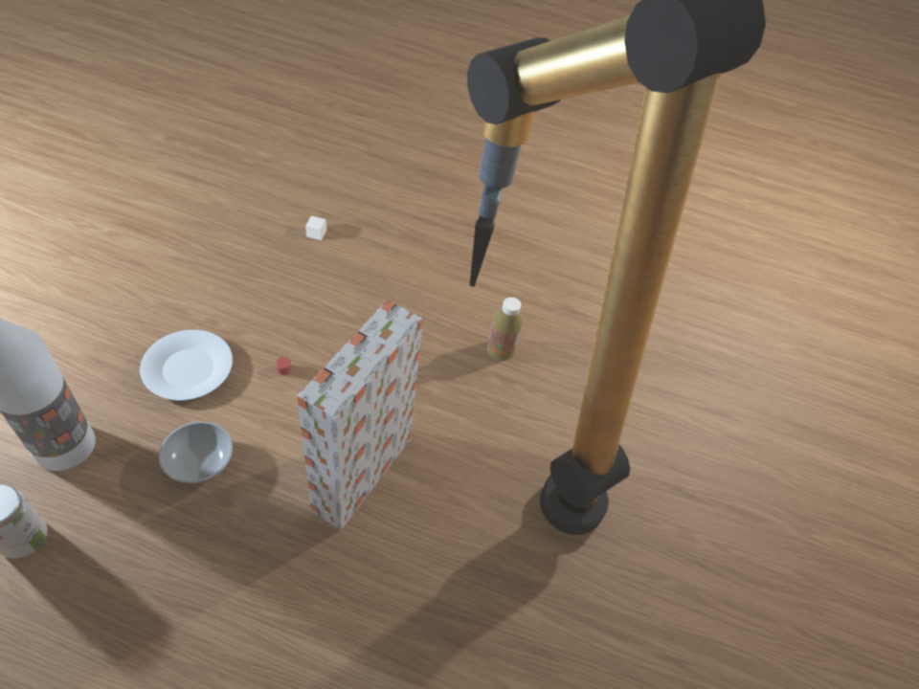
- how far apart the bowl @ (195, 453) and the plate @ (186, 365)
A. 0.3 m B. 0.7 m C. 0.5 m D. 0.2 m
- D. 0.2 m
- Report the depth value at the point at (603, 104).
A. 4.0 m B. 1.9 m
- B. 1.9 m
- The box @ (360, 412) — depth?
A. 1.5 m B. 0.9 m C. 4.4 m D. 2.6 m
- B. 0.9 m
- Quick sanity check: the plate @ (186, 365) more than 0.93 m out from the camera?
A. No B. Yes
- B. Yes
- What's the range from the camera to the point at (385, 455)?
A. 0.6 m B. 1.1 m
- B. 1.1 m
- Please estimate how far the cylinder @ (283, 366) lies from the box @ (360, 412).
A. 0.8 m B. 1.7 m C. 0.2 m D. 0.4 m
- D. 0.4 m
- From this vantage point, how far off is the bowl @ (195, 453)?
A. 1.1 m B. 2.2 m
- A. 1.1 m
